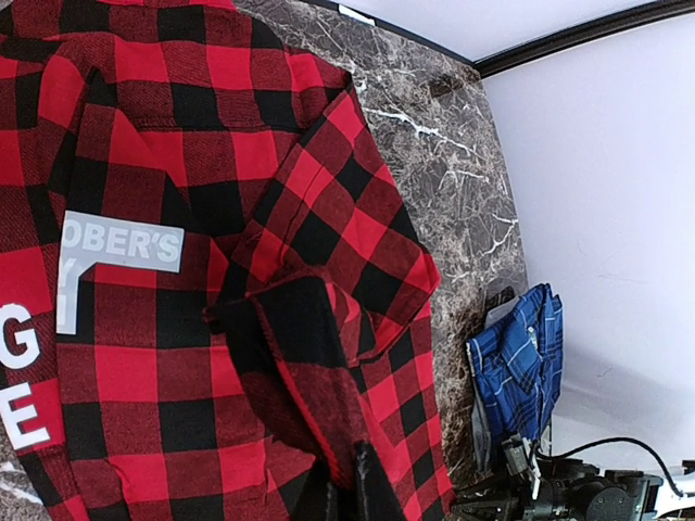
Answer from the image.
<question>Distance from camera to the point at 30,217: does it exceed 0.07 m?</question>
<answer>Yes.</answer>
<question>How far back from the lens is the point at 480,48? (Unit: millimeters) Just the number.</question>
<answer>591</answer>
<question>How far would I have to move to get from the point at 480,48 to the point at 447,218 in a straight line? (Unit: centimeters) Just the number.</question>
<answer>39.5</answer>
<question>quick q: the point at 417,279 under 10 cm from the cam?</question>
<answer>No.</answer>
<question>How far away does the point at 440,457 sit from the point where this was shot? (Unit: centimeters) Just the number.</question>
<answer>40.1</answer>
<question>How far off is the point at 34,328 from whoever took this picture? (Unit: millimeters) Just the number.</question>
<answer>159</answer>
